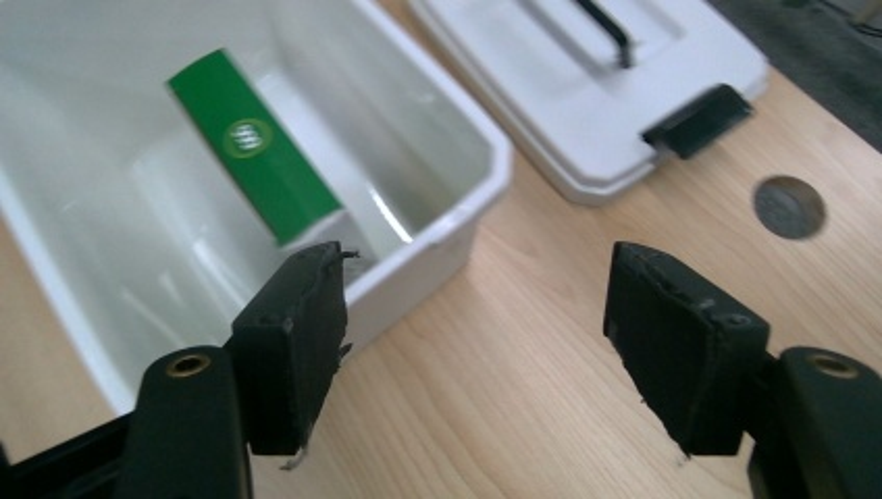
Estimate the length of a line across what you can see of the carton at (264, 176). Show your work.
Real span ~ 2.5 cm
Edge pixels: (243, 192), (300, 151)
Apparent span = sqrt((300 - 243)**2 + (192 - 151)**2) = 70 px
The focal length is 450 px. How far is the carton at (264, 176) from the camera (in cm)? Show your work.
Depth = focal length * real span / apparent span = 450 * 2.5 / 70 = 16.1 cm
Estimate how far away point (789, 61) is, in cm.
115.4
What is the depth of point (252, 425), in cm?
7.2
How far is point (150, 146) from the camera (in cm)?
33.0
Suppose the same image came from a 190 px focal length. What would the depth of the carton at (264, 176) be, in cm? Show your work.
Depth = focal length * real span / apparent span = 190 * 2.5 / 70 = 6.8 cm
